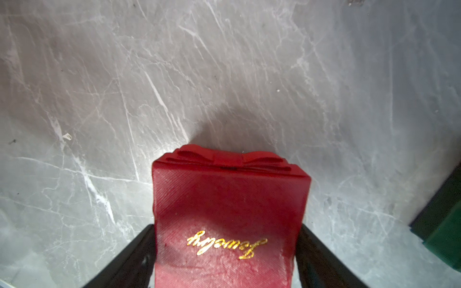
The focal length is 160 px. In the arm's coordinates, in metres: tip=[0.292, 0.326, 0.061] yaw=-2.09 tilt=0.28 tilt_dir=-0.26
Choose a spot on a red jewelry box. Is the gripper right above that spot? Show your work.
Red jewelry box: pixel (229, 200)
Going straight down, the gripper lands at: (226, 232)
Error right in the picture ≈ 0.002 m
Error up in the picture ≈ 0.021 m
Picture right, in the arm's axes = (cos(yaw), sin(yaw)) = (cos(-2.09), sin(-2.09)) = (-0.496, -0.868)
Picture up, in the arm's axes = (-sin(yaw), cos(yaw)) = (0.868, -0.496)
Move = error right · picture right + error up · picture up = 0.002 · (-0.496, -0.868) + 0.021 · (0.868, -0.496) = (0.017, -0.012) m
New position = tip + move = (0.292, 0.326) + (0.017, -0.012) = (0.309, 0.314) m
Distance to move = √(0.017² + (-0.012)²) = 0.021 m
Lined up (within 0.02 m)? 0.021 ≥ 0.02, so no
